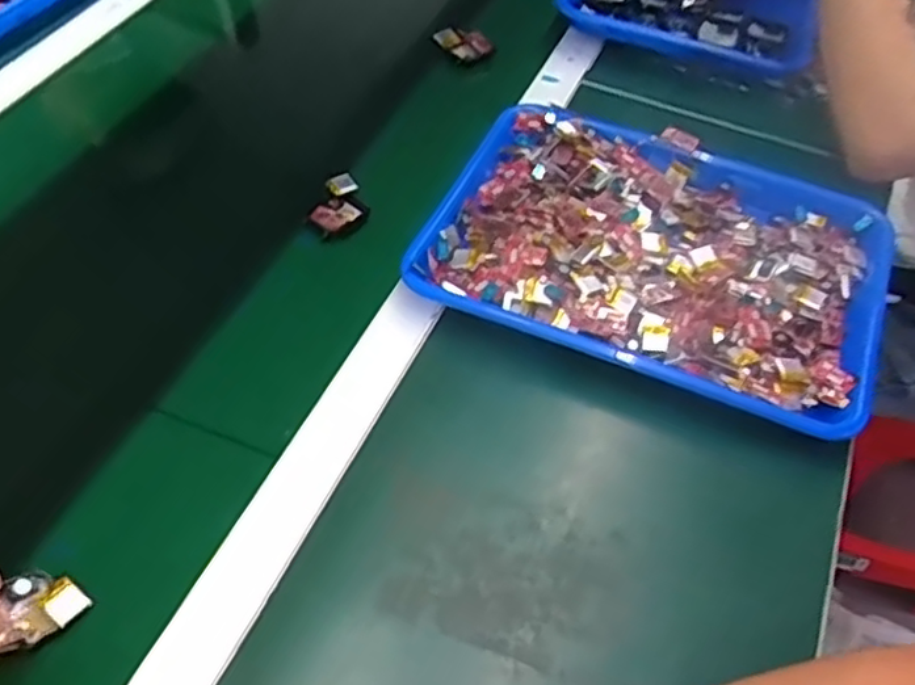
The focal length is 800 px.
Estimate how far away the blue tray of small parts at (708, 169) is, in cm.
60.8
